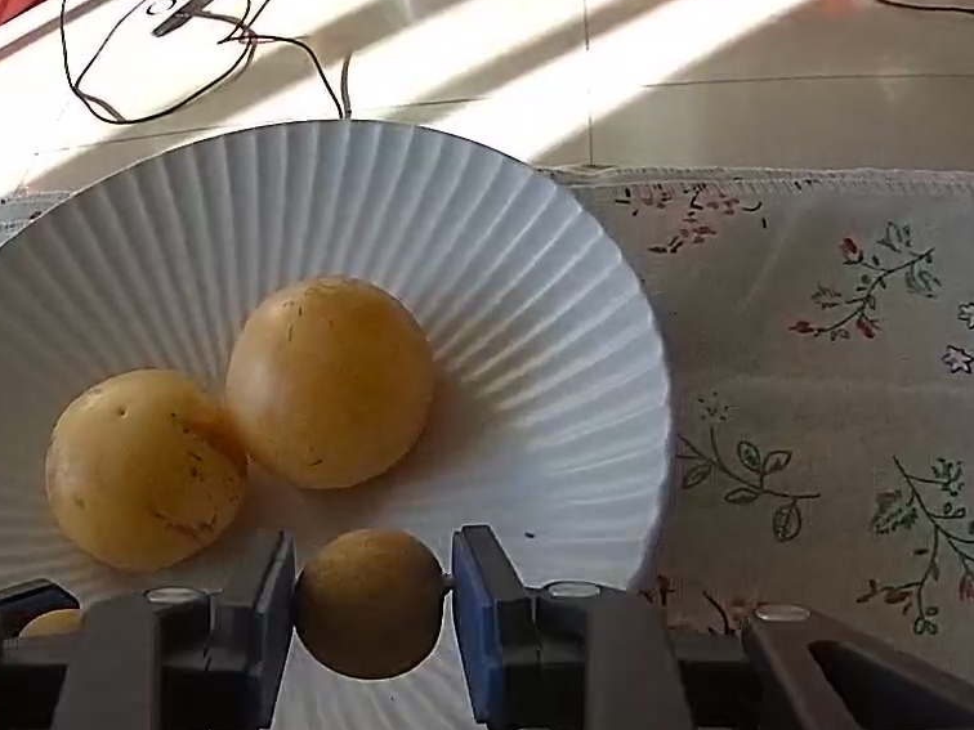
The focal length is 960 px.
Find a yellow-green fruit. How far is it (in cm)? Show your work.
Position in the image: (367, 596)
Endpoints: (369, 529), (369, 679)
Span in the image = 679 - 529 = 150 px
Real span ≈ 2.1 cm
Distance from the camera = focal length * real span / span in the image = 960 * 2.1 / 150 = 13.4 cm
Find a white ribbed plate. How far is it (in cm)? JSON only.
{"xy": [546, 440], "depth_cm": 20.4}
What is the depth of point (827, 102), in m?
0.764
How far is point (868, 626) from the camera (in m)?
0.182
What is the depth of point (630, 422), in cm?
18.9
